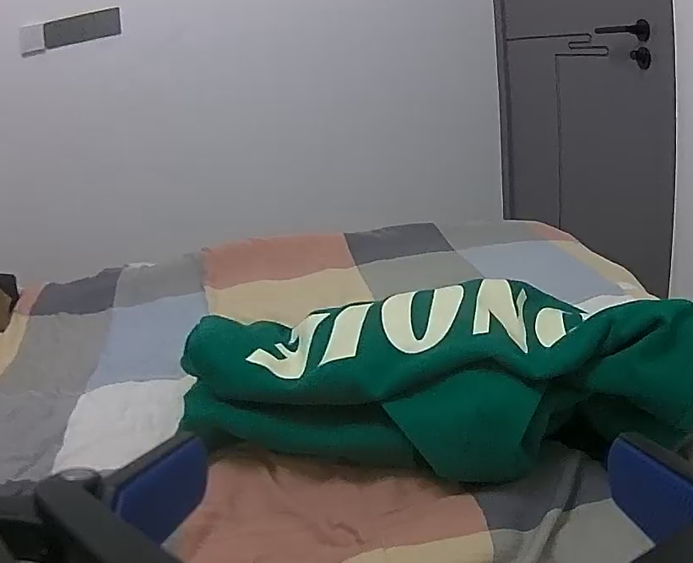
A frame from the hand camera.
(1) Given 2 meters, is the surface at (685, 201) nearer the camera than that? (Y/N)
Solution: Y
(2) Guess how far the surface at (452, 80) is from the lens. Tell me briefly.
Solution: Close to 2.1 meters.
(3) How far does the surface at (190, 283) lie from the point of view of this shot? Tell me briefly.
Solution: About 1.0 meters from the camera.
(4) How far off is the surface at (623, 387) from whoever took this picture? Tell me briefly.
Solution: 0.3 meters.
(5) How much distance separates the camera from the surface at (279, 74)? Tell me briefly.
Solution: Estimated at 1.9 meters.
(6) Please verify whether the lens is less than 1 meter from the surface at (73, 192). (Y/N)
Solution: N
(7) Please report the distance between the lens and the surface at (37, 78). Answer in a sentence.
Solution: Its depth is about 1.7 meters.
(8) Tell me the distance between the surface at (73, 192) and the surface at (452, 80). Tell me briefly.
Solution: Looks like 1.3 meters.
